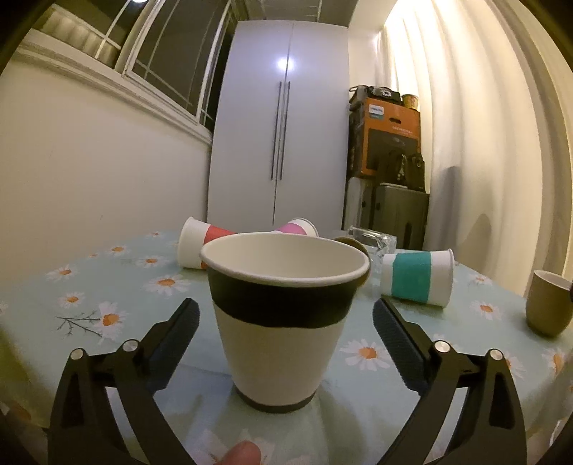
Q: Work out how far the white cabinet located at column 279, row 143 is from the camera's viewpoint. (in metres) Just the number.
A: 1.466
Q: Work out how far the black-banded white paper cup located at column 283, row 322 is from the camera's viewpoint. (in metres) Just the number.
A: 0.072
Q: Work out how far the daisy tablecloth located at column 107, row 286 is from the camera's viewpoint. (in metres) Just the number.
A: 0.198
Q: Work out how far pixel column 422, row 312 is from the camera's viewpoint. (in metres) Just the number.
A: 0.215
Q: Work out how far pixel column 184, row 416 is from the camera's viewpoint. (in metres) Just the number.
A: 0.080
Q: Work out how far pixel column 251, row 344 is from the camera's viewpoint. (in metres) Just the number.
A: 0.079
